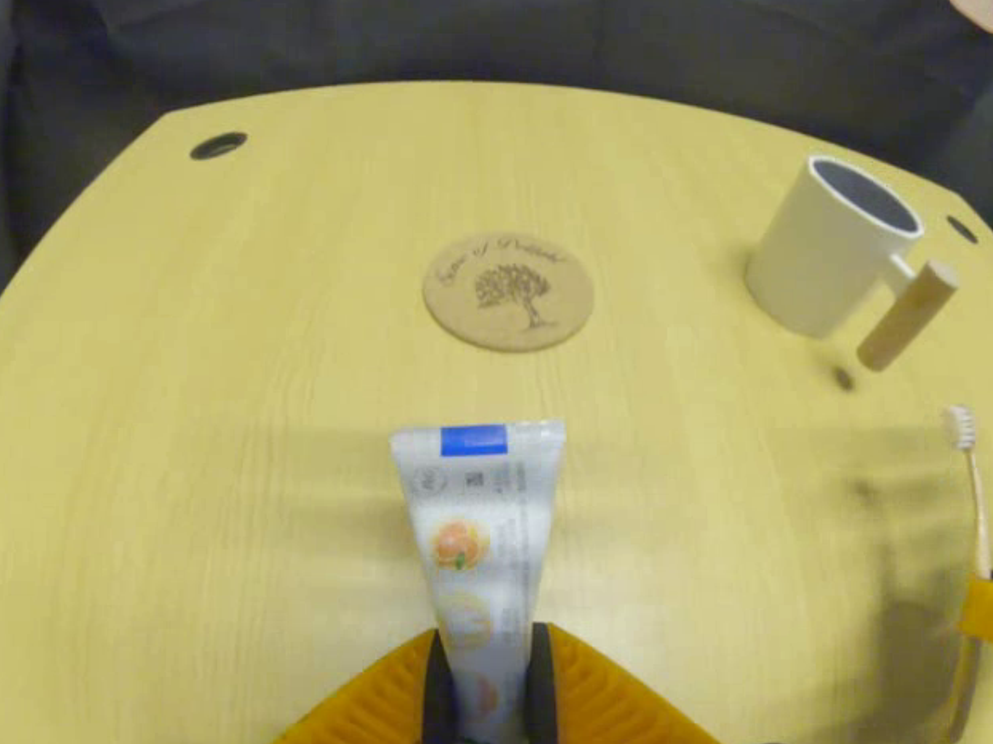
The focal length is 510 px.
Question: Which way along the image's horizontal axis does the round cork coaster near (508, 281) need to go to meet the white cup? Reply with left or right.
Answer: right

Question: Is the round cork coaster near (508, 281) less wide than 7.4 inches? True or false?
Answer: True.

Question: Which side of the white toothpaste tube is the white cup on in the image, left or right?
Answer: right

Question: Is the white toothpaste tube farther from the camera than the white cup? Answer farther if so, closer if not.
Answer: closer

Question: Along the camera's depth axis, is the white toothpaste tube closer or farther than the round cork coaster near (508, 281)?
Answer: closer

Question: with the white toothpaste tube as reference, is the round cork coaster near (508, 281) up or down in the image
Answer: up

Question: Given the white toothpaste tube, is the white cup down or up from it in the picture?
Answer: up

